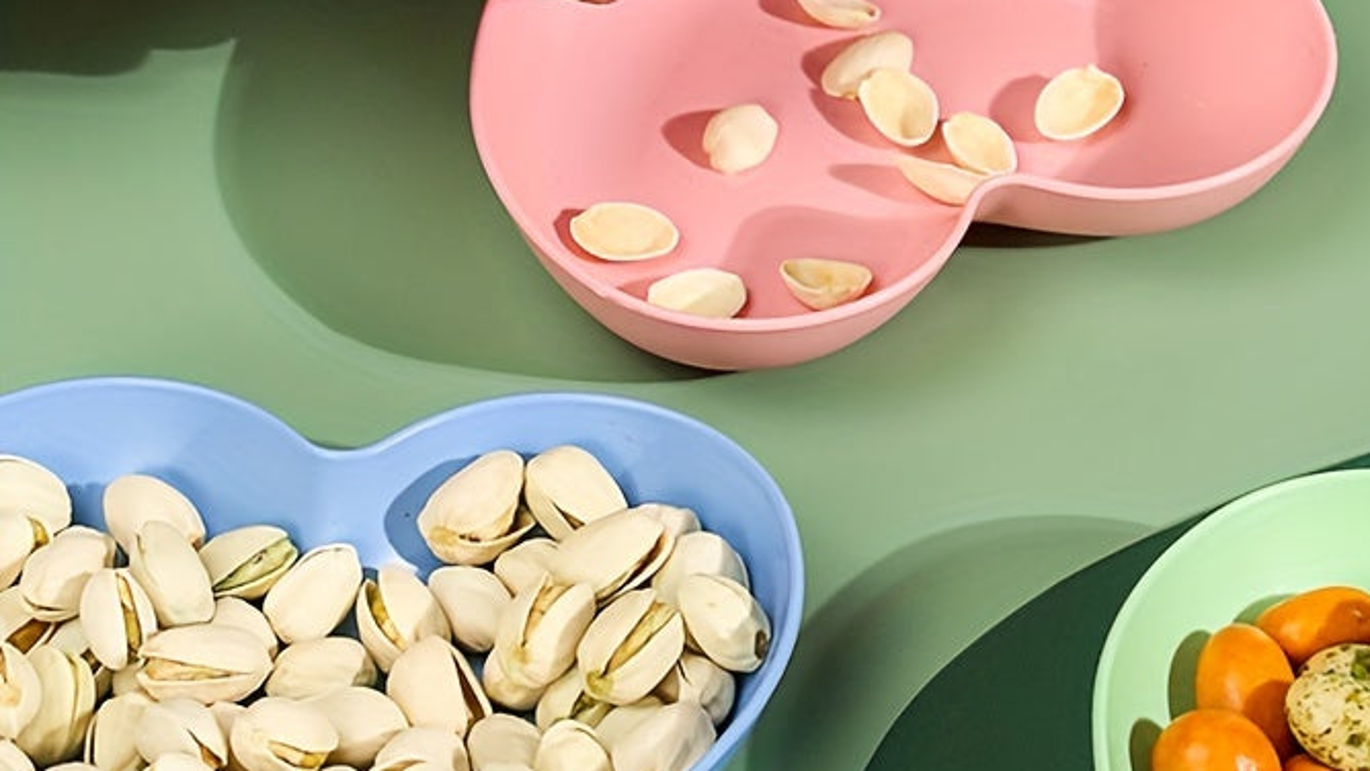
length the pistachio nut located at (202, 663) please
Round it.
0.02 m

Distance of the pistachio nut located at (202, 663) from the lens?
1) 0.16 m
2) 0.57 m
3) 1.08 m
4) 0.31 m
2

